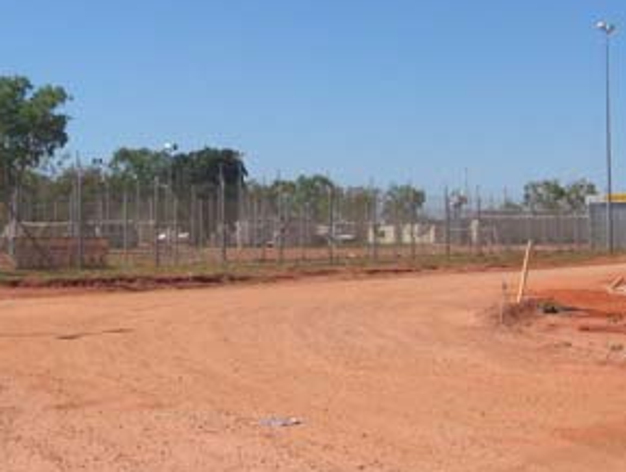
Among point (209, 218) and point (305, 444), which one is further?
point (209, 218)

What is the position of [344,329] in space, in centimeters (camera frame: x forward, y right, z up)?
(2136, 50, -148)

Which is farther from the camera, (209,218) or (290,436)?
(209,218)

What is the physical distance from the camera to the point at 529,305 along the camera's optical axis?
78.3 feet

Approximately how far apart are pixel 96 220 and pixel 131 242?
277 centimetres

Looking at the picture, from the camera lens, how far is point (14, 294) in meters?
29.8

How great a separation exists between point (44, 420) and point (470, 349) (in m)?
8.21

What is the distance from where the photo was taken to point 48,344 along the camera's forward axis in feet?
60.2

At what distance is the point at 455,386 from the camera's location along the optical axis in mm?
14668

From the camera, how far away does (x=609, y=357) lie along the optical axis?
17.2 meters

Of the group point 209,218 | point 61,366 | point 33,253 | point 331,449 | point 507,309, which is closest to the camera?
point 331,449

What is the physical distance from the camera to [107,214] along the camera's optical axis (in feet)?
142

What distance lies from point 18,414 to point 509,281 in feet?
77.1

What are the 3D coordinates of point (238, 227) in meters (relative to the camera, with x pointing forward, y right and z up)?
(48.35, -2.74, 0.32)

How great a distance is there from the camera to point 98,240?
3977 cm

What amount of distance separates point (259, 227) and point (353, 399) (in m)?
35.6

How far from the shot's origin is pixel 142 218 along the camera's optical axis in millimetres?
43893

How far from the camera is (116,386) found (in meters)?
14.2

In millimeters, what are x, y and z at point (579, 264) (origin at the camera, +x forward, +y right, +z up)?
(50409, 9964, -1032)

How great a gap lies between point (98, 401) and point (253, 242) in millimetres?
36240

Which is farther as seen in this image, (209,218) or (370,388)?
(209,218)

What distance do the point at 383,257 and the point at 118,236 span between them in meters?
10.6

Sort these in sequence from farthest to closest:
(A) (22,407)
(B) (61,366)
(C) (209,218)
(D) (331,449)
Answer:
(C) (209,218) > (B) (61,366) > (A) (22,407) > (D) (331,449)
